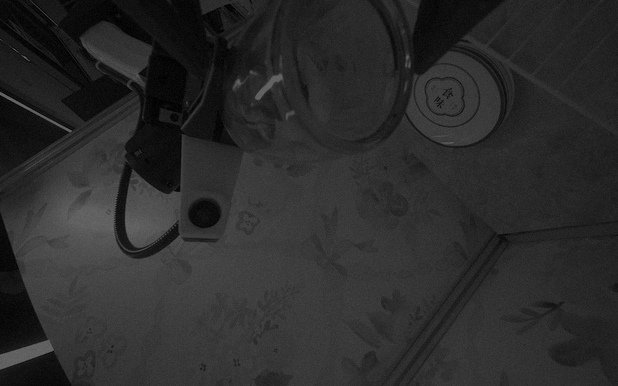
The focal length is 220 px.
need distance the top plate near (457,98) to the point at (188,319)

28 inches

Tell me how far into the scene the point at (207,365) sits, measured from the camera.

20 inches

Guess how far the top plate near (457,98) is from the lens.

15 inches

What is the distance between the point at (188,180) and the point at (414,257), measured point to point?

23 inches

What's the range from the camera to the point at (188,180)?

6 inches

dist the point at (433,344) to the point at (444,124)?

18 inches

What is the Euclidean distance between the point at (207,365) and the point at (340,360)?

12 inches

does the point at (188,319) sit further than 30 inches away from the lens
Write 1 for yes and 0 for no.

0

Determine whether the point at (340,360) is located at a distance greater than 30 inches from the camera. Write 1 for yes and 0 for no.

0

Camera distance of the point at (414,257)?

23 inches

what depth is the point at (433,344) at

20 inches

